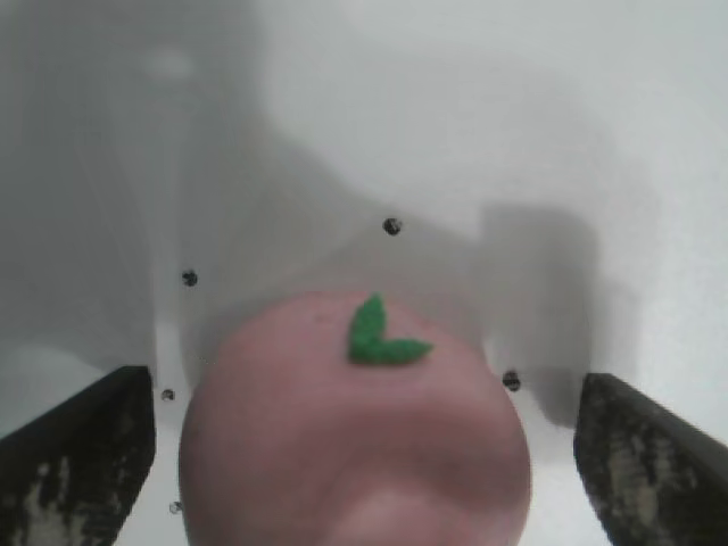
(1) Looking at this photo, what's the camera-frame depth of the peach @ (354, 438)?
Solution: ~92 millimetres
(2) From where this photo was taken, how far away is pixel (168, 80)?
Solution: ~110 millimetres
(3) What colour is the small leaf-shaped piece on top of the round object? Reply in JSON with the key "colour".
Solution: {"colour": "green"}
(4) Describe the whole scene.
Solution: A rounded object with a leafy decoration, looking like a toy fruit, sits at the bottom of the view on a pale surface. Two dark, mottled gripper fingers reach in from the lower left and lower right, on either side of it. Soft grey shadows fall across the surface, which is marked with a few small specks.
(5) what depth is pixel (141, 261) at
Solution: ~117 millimetres
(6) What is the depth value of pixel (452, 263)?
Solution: ~117 millimetres
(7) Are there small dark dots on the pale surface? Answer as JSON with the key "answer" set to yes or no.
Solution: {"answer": "yes"}
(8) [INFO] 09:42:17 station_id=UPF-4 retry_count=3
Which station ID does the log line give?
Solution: The station ID is UPF-4.
